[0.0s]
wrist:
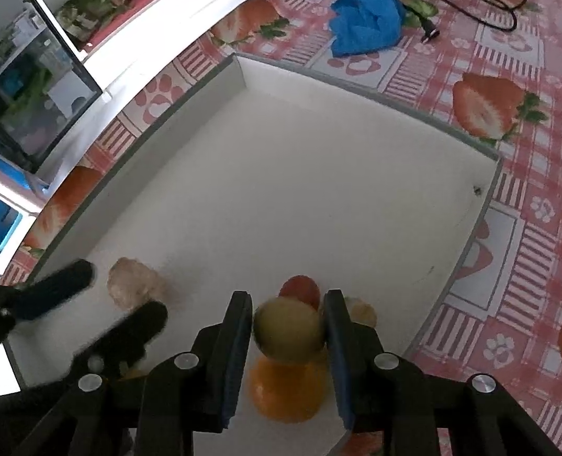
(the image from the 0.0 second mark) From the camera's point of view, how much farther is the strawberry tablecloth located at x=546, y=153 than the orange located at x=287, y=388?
0.046 m
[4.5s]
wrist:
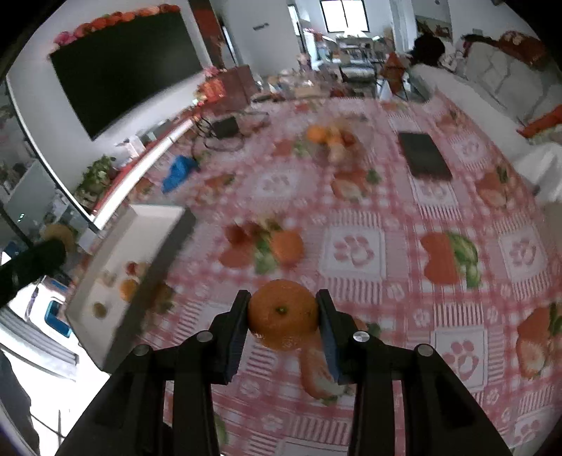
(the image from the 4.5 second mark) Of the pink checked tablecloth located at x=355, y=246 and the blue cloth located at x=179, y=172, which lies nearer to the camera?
The pink checked tablecloth
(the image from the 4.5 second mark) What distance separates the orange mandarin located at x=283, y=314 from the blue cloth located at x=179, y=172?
0.462 m
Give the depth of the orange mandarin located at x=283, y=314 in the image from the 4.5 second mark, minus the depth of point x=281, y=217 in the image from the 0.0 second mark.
-0.096 m
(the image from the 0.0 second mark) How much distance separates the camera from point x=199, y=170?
0.223 m
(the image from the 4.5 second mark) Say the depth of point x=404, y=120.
0.414 m
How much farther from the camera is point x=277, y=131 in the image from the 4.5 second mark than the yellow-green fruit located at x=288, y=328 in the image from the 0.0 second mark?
0.376 m
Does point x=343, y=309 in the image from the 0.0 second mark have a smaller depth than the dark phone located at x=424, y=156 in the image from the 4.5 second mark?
Yes
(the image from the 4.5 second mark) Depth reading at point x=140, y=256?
0.319 m
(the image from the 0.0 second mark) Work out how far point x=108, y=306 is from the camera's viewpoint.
0.190 m
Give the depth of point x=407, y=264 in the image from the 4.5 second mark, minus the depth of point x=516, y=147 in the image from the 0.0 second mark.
0.036 m
